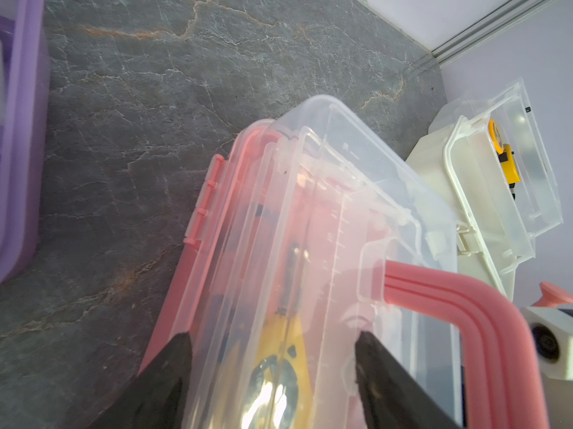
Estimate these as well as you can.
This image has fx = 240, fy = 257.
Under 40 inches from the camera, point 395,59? Yep
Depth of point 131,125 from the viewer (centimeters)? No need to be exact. I'd say 17 centimeters.
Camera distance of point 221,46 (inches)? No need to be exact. Close to 9 inches.
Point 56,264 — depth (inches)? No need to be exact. Roughly 5 inches from the viewpoint.
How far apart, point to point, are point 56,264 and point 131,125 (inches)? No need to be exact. Roughly 4 inches.
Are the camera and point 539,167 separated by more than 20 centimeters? Yep
